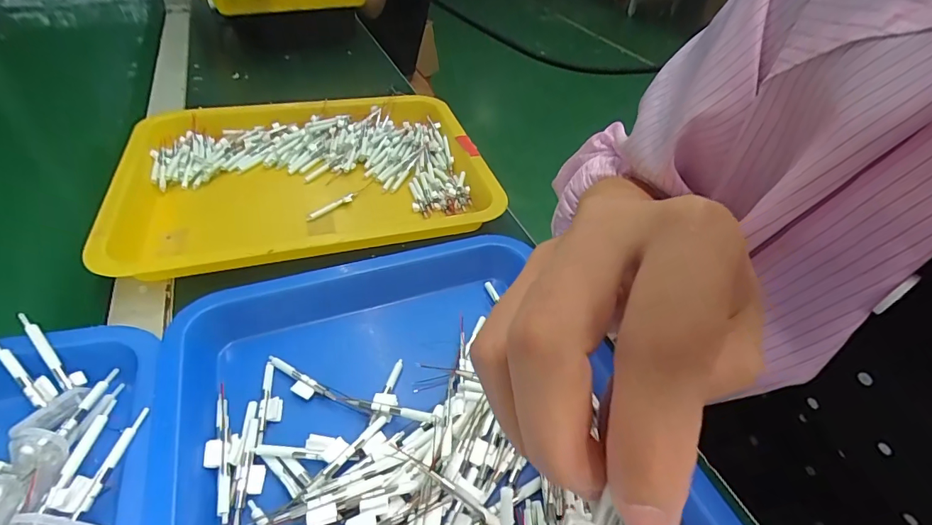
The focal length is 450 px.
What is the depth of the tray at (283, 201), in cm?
45.3
